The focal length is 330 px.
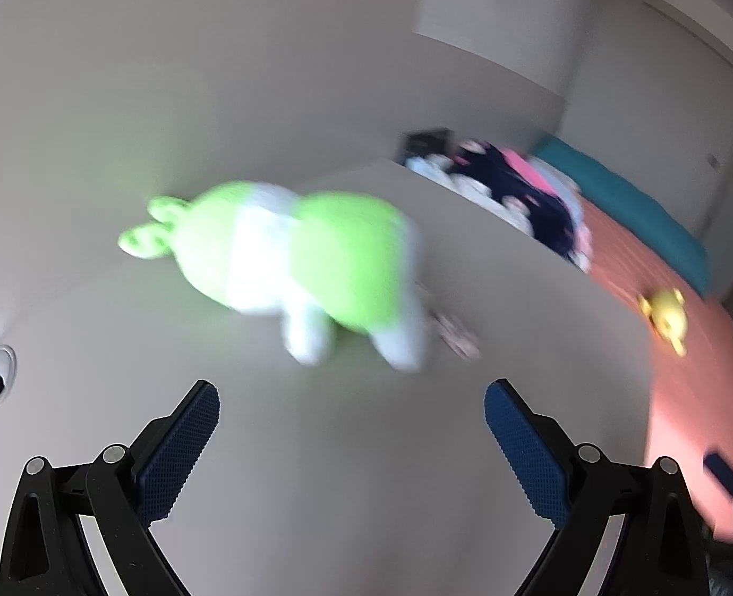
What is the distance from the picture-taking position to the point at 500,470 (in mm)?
184

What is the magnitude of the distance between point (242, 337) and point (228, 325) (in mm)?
17

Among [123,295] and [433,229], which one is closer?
[123,295]

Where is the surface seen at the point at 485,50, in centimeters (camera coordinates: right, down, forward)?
(26.4, -53.7, 52.7)

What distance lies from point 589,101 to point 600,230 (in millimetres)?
1604

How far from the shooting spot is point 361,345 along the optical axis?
23.8cm

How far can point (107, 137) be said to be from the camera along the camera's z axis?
6.71 inches

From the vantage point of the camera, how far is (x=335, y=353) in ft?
0.75

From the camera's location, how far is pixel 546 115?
139.4cm

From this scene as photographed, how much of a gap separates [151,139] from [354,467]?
0.947ft

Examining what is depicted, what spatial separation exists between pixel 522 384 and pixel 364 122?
37.8cm

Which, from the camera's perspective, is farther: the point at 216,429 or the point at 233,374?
the point at 233,374

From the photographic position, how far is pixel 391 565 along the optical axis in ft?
0.44

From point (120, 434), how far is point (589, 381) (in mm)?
380

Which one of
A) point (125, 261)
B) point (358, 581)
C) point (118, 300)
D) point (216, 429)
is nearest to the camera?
point (358, 581)

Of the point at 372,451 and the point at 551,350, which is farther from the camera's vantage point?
the point at 551,350

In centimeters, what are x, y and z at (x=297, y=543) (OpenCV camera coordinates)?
(-3.5, 13.1, 13.6)

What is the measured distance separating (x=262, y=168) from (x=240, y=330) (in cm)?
19.4

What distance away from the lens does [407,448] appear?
0.19 meters

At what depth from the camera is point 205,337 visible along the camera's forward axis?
21.5cm

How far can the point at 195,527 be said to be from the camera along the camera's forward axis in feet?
0.42

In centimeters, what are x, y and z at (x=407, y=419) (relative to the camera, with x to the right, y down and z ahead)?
(2.7, 7.9, 20.3)

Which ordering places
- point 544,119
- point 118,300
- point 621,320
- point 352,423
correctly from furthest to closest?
point 544,119, point 621,320, point 118,300, point 352,423
